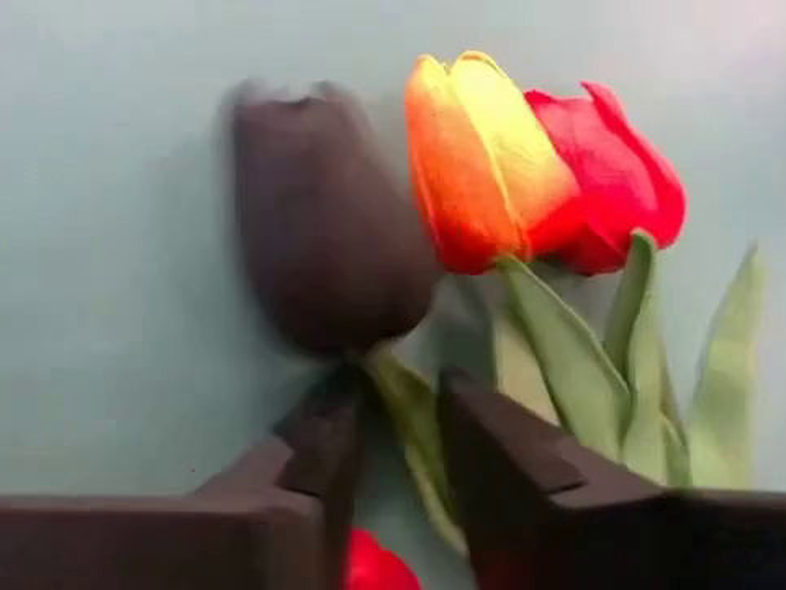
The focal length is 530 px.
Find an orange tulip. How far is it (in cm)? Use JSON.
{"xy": [495, 186], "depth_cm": 9.5}
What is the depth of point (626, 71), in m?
0.146
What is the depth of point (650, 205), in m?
0.109
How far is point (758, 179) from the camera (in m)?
0.166
